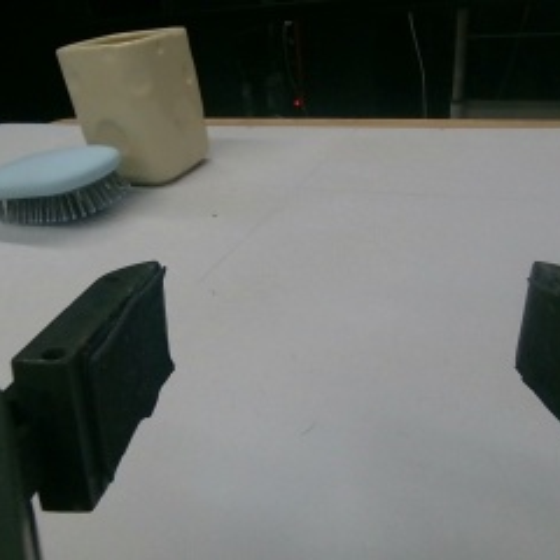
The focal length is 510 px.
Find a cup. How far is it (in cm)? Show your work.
Pixel: (129, 73)
Opposite edges: (80, 122), (198, 93)
Size in the image = sqrt((198 - 80)**2 + (122 - 93)**2) = 122 px
True size ~ 9.5 cm
Depth = focal length * true size / size in the image = 510 * 9.5 / 122 = 39.7 cm
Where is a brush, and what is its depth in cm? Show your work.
Pixel: (57, 185)
Opposite edges: (9, 162), (17, 223)
Size in the image = sqrt((17 - 9)**2 + (223 - 162)**2) = 62 px
True size ~ 4.4 cm
Depth = focal length * true size / size in the image = 510 * 4.4 / 62 = 36.2 cm
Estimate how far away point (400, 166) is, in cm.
39.1
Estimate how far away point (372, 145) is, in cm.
44.1
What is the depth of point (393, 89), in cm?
165.6
